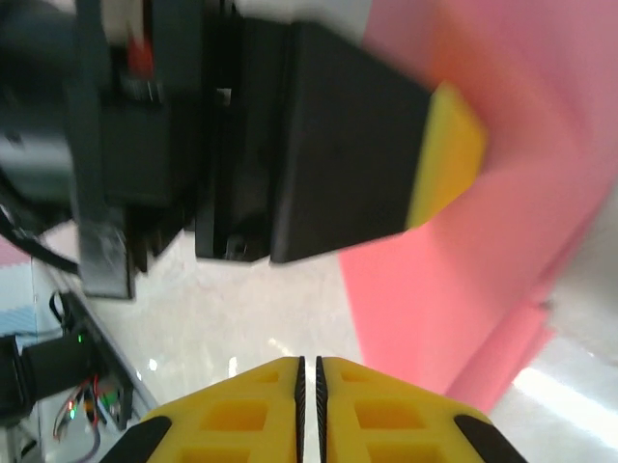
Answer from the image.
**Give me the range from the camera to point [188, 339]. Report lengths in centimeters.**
28.1 cm

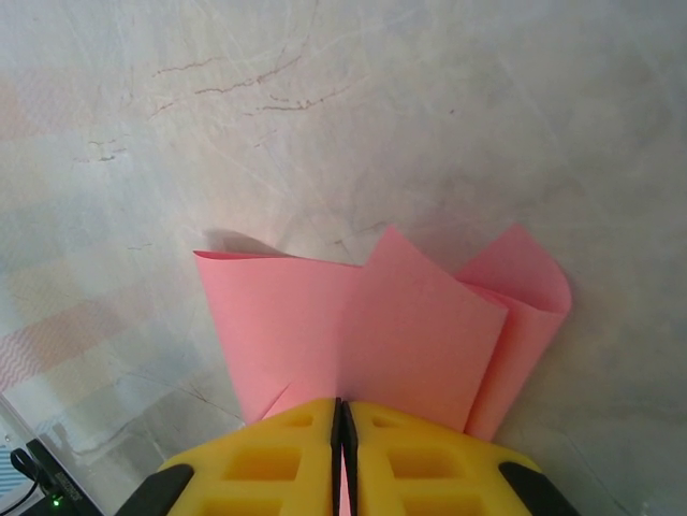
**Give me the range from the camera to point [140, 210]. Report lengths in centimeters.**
11.6 cm

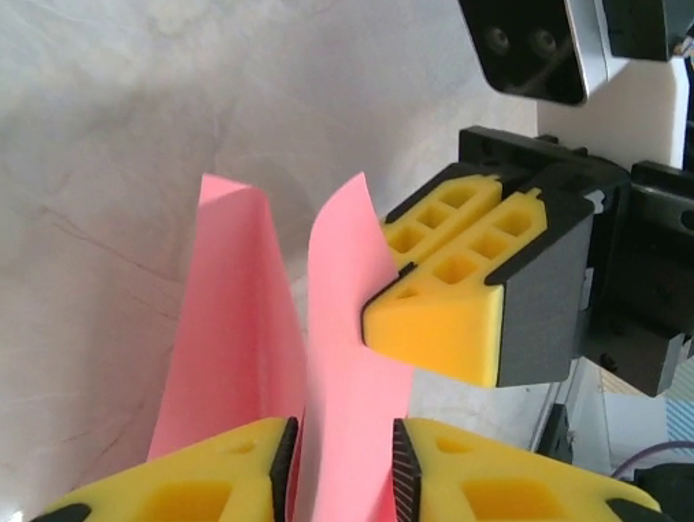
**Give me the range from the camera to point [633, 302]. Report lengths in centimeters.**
17.1 cm

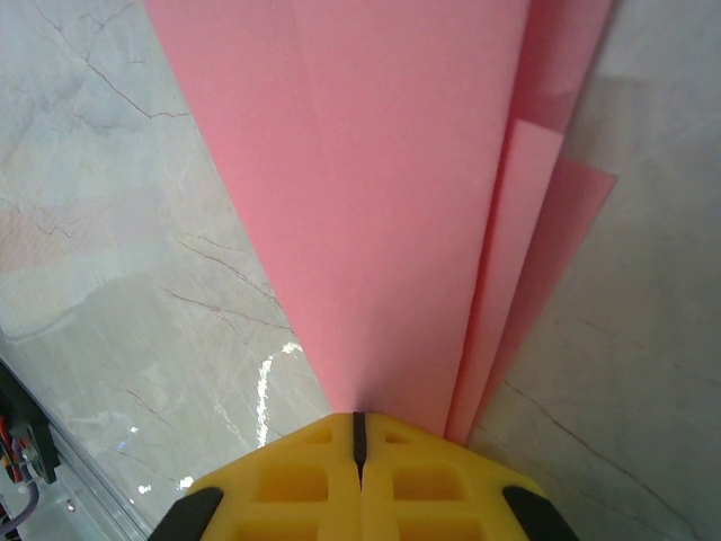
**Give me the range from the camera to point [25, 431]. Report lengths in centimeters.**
32.4 cm

